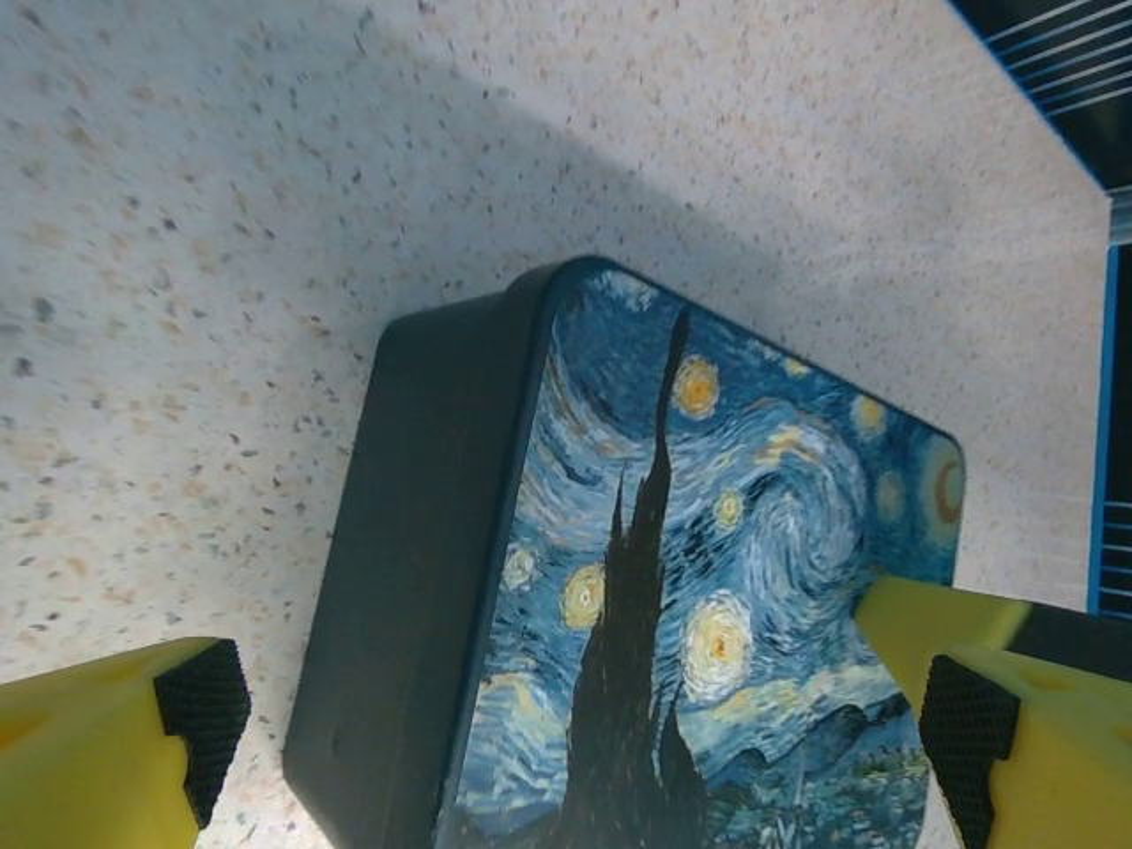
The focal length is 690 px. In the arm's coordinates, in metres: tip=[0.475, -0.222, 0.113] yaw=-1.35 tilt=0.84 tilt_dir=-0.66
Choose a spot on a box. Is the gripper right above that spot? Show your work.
Box: pixel (708, 584)
Going straight down, the gripper lands at: (467, 632)
Error right in the image ≈ 0.053 m
Error up in the image ≈ 0.002 m
Image right, in the arm's axes = (cos(yaw), sin(yaw)) = (cos(-1.35), sin(-1.35)) = (0.219, -0.976)
Image up, in the arm's axes = (-sin(yaw), cos(yaw)) = (0.976, 0.219)
Move = error right × image right + error up × image up = 0.053 × (0.219, -0.976) + 0.002 × (0.976, 0.219) = (0.014, -0.051) m
Target = tip + move = (0.475, -0.222) + (0.014, -0.051) = (0.489, -0.273) m
Distance to move = √(0.014² + (-0.051)²) = 0.053 m
Lined up (within 0.02 m)? 0.053 ≥ 0.02, so no
